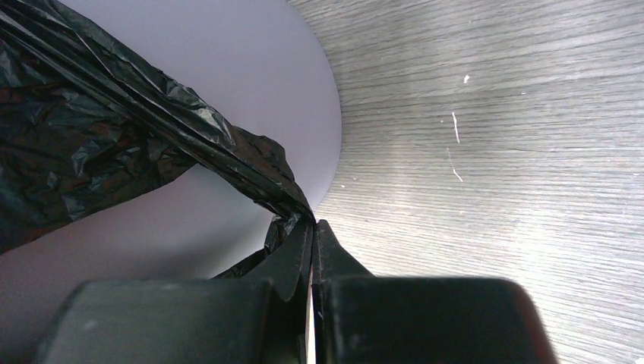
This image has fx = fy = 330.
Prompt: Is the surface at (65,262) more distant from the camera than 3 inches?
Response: yes

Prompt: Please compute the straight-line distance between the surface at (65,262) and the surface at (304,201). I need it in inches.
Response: about 3.4 inches

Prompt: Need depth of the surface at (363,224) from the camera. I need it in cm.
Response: about 23.1 centimetres

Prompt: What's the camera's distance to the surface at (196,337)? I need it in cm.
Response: about 3.1 centimetres

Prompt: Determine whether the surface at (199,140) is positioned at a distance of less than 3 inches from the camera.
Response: no

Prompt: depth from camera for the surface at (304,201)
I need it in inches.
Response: about 5.4 inches

